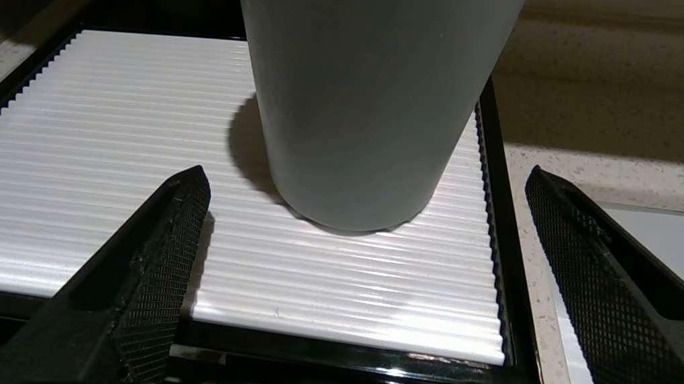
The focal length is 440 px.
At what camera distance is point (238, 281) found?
12.4 cm

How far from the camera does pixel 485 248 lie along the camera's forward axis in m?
0.14

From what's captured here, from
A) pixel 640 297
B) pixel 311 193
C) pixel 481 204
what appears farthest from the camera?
pixel 481 204

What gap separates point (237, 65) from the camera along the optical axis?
0.653 feet

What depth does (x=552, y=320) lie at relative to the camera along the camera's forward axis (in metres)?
0.20

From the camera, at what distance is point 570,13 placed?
0.30 m

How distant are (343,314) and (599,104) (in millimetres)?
270

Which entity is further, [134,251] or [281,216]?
[281,216]

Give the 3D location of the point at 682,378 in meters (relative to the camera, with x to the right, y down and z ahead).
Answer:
(0.055, 0.030, 0.070)

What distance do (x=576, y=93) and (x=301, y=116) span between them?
26.7cm

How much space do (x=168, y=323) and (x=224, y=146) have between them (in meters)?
0.08

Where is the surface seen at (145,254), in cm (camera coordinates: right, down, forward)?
(-4.2, 1.3, 9.1)

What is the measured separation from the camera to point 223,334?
11.4 centimetres

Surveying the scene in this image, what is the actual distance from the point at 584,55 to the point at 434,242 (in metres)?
0.24

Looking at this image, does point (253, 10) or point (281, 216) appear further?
point (281, 216)

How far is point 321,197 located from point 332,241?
1.5 cm

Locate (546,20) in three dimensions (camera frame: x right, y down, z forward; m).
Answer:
(0.138, -0.116, 0.298)

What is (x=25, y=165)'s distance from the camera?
0.498ft

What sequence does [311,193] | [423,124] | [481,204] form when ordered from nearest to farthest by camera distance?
[423,124] → [311,193] → [481,204]

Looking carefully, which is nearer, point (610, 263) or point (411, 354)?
point (610, 263)

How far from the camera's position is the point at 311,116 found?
0.11 metres

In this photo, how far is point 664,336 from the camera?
0.246 feet

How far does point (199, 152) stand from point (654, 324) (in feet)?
0.46
